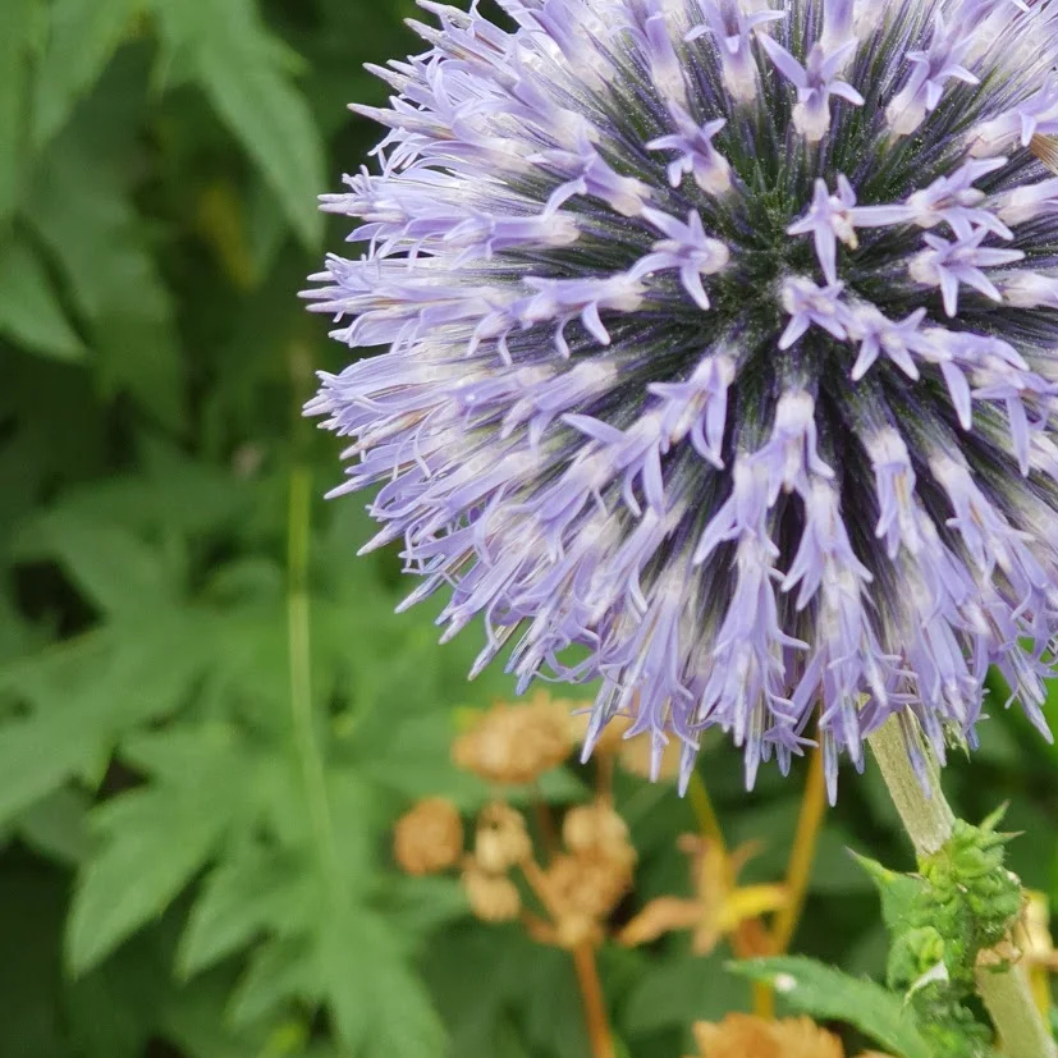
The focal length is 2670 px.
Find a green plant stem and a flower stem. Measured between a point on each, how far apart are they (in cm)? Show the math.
Green plant stem: pixel (303, 660), depth ≈ 23.6 cm
Flower stem: pixel (764, 1010), depth ≈ 18.6 cm
Offset in the image plane ≈ 4.5 cm
Depth offset = 23.6 − 18.6 = 5.0 cm
Distance = √(offset in the image plane² + depth offset²) = √(4.5² + 5.0²) = 6.7 cm
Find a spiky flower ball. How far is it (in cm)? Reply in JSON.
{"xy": [795, 307], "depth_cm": 14.6}
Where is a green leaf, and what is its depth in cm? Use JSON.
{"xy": [398, 1040], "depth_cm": 20.8}
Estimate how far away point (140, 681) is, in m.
0.230
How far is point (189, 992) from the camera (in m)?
0.247
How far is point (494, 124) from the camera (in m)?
0.153
